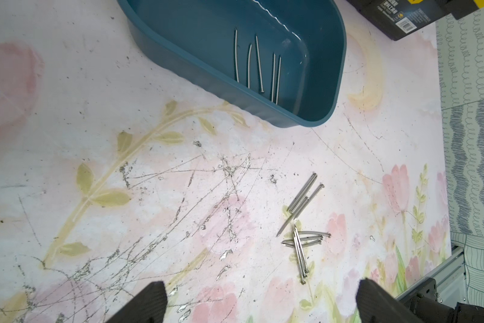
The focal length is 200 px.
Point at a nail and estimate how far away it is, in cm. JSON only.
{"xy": [310, 181], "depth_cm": 31.9}
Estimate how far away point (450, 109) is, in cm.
60.3
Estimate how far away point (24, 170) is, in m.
0.167
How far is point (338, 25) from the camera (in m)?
0.266
